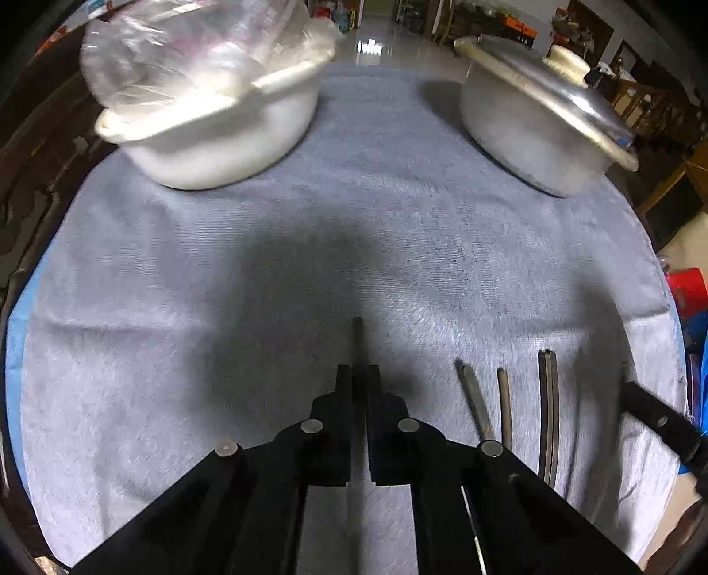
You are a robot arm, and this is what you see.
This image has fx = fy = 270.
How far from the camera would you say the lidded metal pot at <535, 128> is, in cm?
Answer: About 16.5 cm from the camera.
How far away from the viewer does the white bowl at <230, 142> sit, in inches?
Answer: The white bowl at <230, 142> sits about 5.7 in away.
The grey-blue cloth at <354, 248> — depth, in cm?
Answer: The depth is 15.3 cm.
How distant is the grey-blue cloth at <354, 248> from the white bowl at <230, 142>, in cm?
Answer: That's roughly 11.3 cm.
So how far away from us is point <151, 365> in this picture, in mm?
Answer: About 117 mm from the camera.
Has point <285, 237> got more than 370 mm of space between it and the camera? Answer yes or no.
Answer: No
